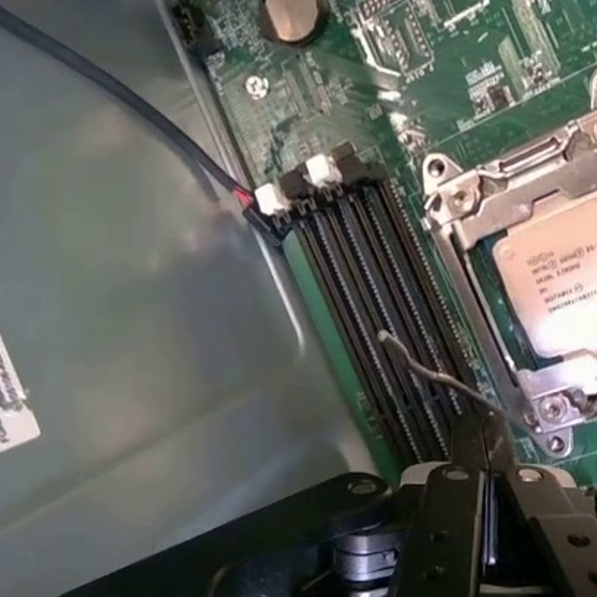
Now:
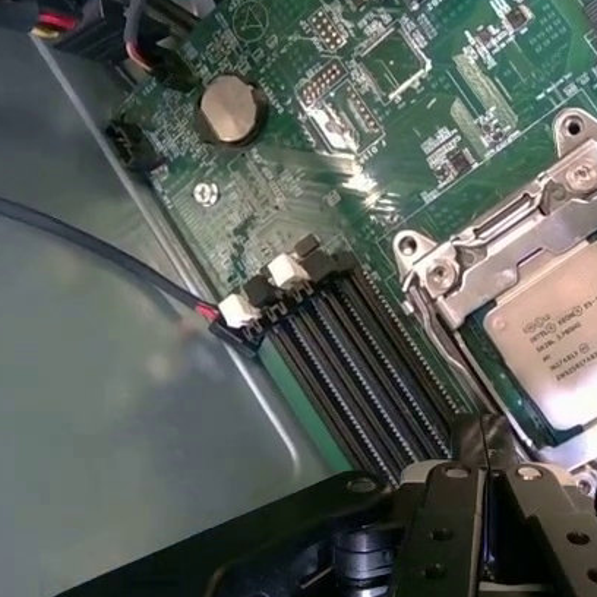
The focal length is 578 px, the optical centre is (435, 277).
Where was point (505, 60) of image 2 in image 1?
[559, 8]
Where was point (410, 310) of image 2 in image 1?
[427, 227]
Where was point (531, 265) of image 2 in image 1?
[546, 204]
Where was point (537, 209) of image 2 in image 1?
[561, 154]
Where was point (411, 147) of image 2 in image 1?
[456, 76]
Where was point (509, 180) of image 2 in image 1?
[541, 123]
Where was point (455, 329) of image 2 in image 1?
[465, 251]
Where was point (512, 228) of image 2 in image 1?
[535, 168]
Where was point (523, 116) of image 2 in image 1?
[565, 64]
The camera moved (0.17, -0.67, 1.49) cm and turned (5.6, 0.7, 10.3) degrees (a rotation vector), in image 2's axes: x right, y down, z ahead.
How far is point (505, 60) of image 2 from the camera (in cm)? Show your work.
Match in image 1: (559, 8)
Lens distortion: small
Without the rotation = (559, 8) rotated by (-5.6, -0.7, -10.3) degrees = (504, 58)
Disparity in y = 58 − 60 = -2 px, too small to triangulate
Depth by eye ≈ 15.6 cm
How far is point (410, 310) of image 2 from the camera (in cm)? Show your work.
Match in image 1: (427, 227)
Lens distortion: small
Without the rotation = (427, 227) rotated by (-5.6, -0.7, -10.3) degrees = (416, 286)
Disparity in y = 286 − 310 = -24 px
Pixels from centre = 286 − 277 = 9 px
Depth = (focal length × move down − pixels from centre × move ahead) ÷ disparity = (578 × (-0.67) − 9 × 1.49) ÷ (-24) = (-387.26 − 13.41) ÷ (-24) = -400.67 ÷ (-24) = 16.7 cm
